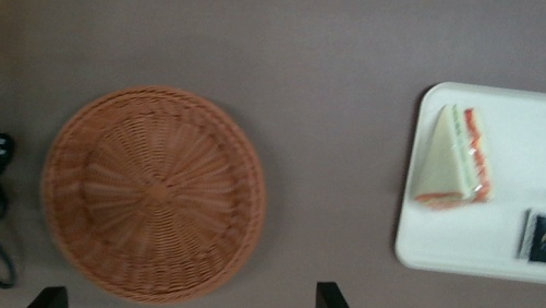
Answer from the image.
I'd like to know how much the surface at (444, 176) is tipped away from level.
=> Roughly 84°.
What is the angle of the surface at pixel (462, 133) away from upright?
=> Roughly 56°.
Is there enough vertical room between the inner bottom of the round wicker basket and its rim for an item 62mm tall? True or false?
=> False.
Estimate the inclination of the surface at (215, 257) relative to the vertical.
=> Roughly 42°.
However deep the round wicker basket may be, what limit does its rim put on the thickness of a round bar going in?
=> Roughly 276mm.
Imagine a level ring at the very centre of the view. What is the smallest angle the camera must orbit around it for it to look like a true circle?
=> Roughly 10°.
